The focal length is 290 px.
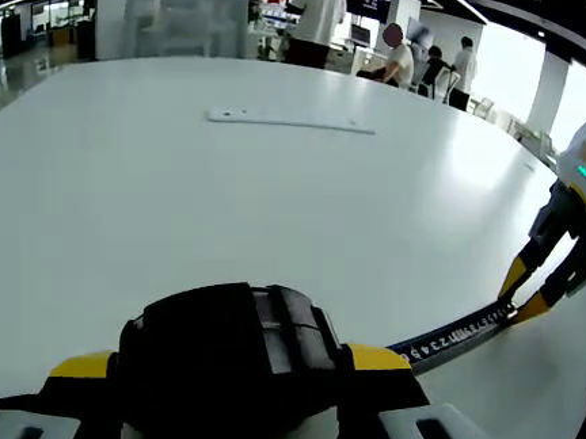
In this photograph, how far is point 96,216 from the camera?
0.194m

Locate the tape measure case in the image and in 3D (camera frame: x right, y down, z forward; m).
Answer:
[229,388], at (-0.014, 0.044, 0.064)

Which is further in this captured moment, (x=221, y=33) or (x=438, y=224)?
(x=221, y=33)

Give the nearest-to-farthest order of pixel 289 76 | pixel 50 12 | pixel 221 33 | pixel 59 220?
pixel 59 220 < pixel 289 76 < pixel 221 33 < pixel 50 12

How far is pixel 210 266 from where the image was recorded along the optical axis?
0.189 metres

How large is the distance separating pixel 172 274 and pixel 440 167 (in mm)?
451

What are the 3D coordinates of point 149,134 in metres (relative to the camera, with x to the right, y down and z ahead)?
(-0.175, -0.107, 0.315)

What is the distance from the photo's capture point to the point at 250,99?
49.0 cm

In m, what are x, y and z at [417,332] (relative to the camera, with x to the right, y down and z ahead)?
(0.093, 0.080, 0.184)

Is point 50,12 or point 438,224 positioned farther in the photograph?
point 50,12

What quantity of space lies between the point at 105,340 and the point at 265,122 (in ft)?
1.189

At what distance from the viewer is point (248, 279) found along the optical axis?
18.9 centimetres

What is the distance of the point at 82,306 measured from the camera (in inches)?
5.35

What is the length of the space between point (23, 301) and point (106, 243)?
7.8 centimetres

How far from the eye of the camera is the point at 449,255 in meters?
0.263

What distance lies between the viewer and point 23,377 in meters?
0.087

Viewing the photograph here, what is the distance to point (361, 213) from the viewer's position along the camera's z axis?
0.920ft

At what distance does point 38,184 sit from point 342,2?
3103mm
